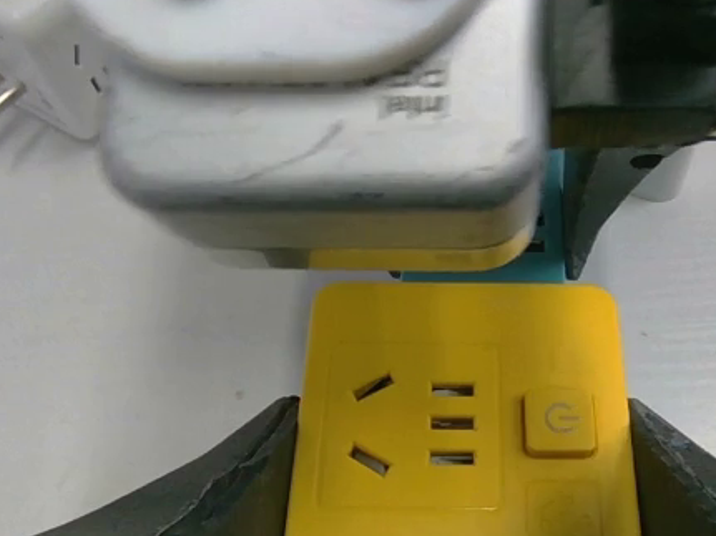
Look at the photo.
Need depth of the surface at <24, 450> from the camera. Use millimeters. 271 mm
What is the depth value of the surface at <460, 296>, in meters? 0.130 m
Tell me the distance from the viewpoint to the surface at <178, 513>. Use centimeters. 8.9 cm
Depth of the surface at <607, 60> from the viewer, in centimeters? 8.5 cm
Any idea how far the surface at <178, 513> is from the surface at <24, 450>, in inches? 8.2 in
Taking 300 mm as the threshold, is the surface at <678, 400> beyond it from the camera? no
